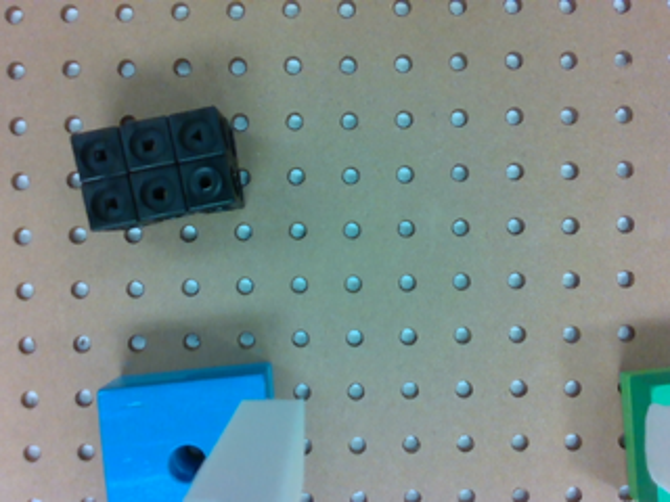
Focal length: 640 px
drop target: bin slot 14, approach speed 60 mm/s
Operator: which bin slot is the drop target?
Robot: Slot 14
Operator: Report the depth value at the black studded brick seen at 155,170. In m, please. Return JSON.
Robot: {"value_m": 0.266}
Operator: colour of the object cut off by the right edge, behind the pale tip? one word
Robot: Green
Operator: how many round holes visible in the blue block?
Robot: Just one
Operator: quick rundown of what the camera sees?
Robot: A tan pegboard-style surface with a regular grid of round holes or dots fills the view. A black piece made of six joined squares sits at upper left, a blue block with a hole is at lower left, and part of a green object shows at the right edge. Pale shapes, probably gripper fingers, poke in at the bottom and lower right.
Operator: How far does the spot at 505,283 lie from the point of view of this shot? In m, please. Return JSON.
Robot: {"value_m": 0.298}
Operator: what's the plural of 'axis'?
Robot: Axes
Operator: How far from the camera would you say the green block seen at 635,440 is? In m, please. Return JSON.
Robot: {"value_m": 0.289}
